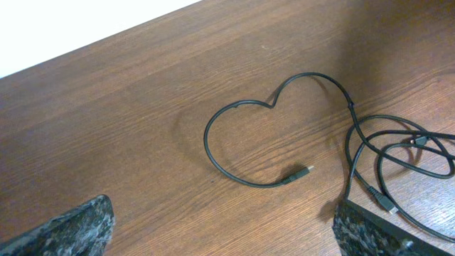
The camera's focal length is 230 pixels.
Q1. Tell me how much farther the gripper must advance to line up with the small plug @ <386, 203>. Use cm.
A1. 18.1

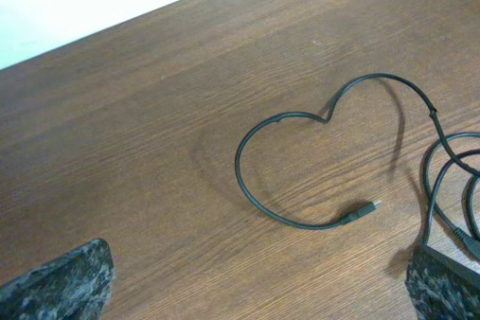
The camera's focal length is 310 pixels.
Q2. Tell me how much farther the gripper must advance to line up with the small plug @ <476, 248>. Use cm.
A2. 18.2

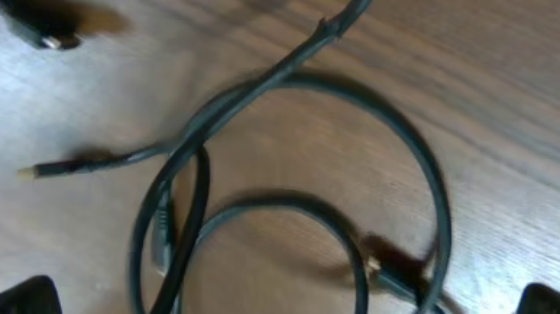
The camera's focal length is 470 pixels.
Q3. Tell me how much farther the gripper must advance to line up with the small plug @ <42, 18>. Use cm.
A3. 15.7

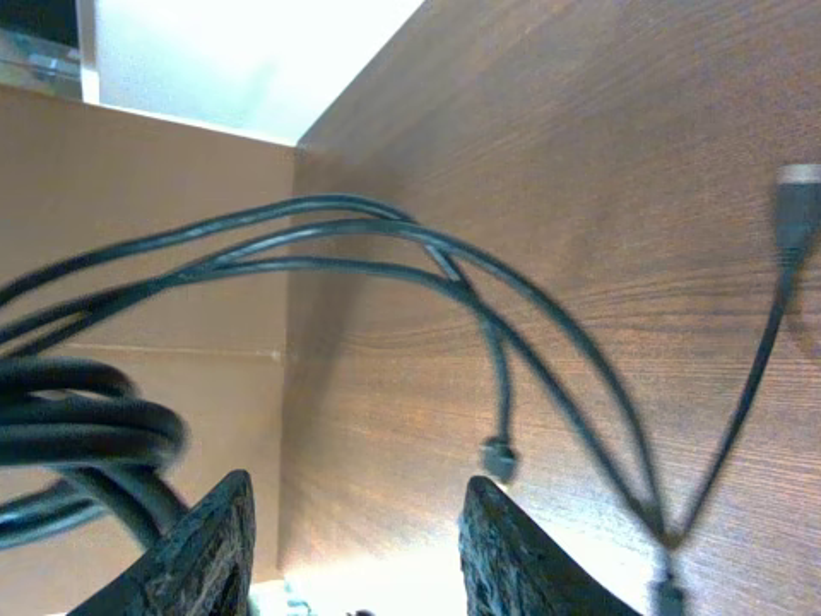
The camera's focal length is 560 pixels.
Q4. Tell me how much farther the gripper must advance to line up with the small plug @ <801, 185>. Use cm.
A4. 21.0

